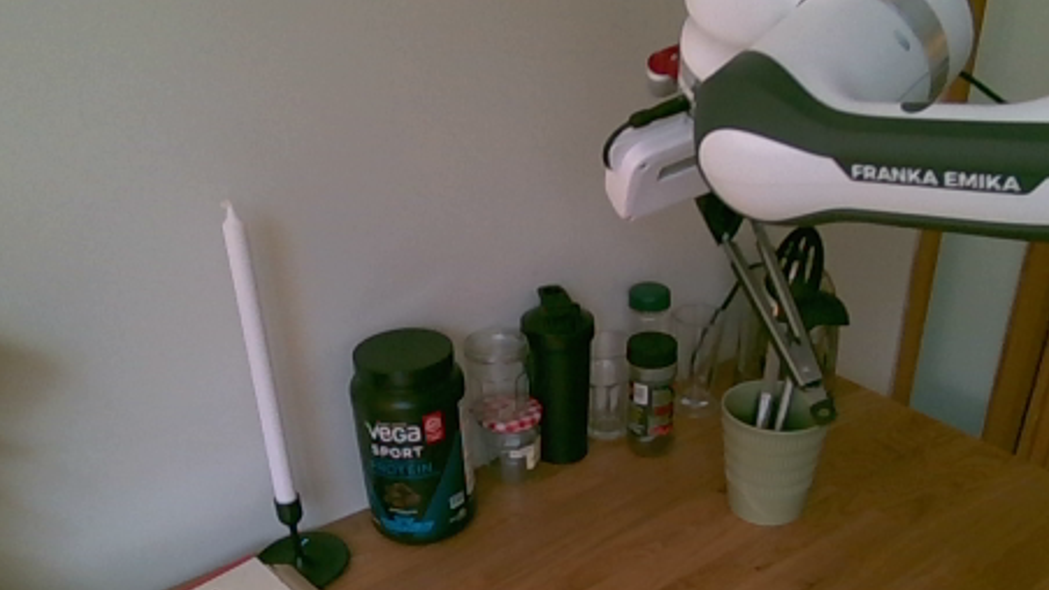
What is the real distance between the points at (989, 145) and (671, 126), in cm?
28.7
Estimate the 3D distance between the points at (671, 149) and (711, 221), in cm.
13.0
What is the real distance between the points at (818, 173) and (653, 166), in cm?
21.0
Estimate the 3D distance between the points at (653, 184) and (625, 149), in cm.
3.9
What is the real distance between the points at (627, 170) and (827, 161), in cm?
22.0
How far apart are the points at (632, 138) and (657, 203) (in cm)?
6.9
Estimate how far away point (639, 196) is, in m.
0.694
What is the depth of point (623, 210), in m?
0.703
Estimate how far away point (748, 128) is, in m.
0.486
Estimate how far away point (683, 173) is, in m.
0.691
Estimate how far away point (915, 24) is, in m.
0.502
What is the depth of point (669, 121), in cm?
65.7
